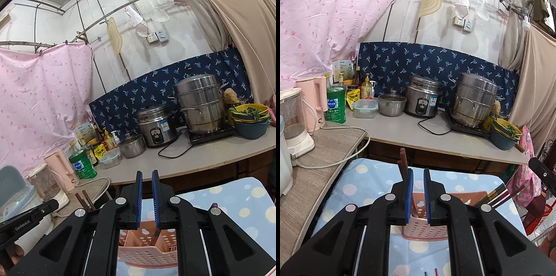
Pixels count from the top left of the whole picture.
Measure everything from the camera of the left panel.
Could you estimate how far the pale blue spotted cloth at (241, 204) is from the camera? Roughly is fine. 26 centimeters
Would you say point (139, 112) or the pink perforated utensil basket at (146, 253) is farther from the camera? Point (139, 112)
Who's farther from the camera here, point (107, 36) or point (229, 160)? Point (107, 36)
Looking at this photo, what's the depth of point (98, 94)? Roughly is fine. 128 centimeters
